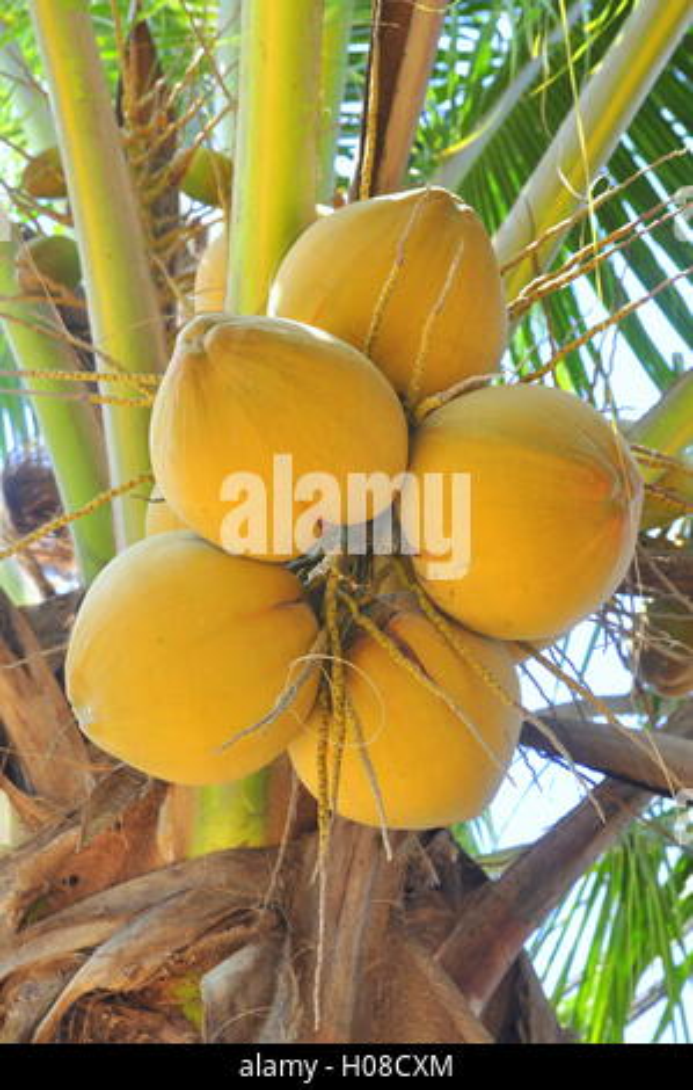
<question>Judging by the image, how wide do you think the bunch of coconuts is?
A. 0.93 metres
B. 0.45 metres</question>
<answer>B</answer>
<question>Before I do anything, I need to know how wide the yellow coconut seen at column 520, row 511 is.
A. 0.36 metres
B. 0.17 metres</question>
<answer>B</answer>
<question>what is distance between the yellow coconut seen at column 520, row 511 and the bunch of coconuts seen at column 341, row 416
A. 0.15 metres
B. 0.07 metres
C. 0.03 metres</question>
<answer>A</answer>
